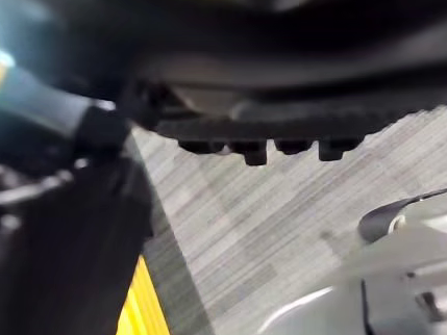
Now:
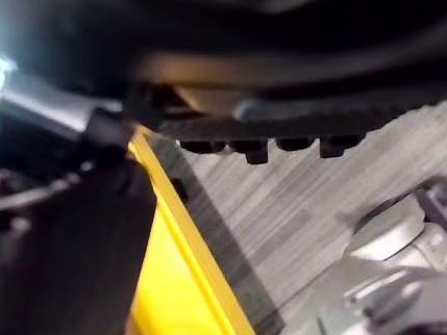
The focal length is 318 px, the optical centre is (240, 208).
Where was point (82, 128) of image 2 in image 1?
moved
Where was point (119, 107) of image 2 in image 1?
on the gripper
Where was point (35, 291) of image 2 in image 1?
on the gripper
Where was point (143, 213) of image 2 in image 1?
on the gripper
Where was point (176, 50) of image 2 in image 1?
on the gripper
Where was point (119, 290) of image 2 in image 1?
on the gripper
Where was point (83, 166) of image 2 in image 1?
on the gripper
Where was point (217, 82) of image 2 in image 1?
on the gripper
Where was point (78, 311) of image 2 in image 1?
on the gripper
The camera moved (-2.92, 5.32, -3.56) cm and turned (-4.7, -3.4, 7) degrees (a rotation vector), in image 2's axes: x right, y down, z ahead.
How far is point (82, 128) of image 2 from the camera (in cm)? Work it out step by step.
In image 1: it moved, so can't triangulate
Depth: about 4.8 cm
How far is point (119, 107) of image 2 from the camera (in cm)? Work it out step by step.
In image 1: it moves with the camera, so can't triangulate
Depth: about 5.0 cm
